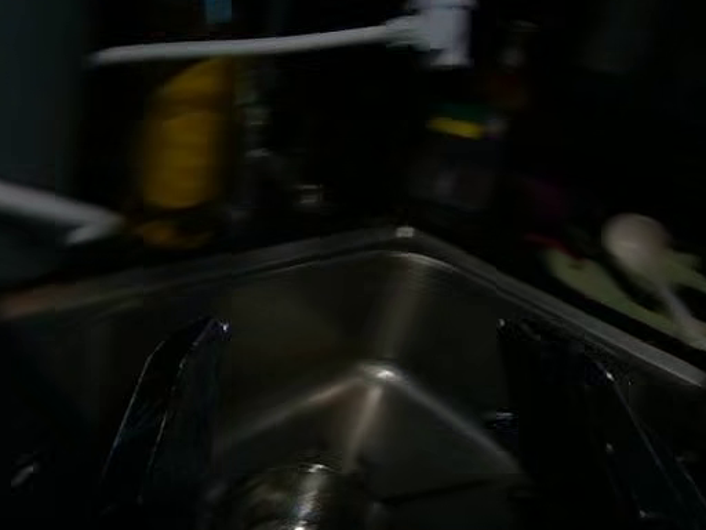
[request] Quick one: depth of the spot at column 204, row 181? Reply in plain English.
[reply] Roughly 46.8 cm from the viewpoint.
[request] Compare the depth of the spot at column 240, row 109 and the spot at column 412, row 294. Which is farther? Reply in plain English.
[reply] The spot at column 412, row 294, I'd say.
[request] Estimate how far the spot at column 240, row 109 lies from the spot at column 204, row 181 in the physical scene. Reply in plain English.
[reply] Straight line: 7.7 cm.
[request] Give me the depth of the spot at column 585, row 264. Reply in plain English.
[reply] That's 71.8 cm.
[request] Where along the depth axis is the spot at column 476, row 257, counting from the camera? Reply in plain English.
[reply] It's about 70.1 cm away.
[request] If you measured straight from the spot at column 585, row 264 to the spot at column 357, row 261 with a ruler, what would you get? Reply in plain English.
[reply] I'd say 29.9 cm.
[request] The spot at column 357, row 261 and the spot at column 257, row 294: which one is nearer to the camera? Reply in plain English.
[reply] The spot at column 257, row 294 is closer.
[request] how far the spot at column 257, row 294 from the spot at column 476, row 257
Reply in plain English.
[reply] approx 30.2 cm
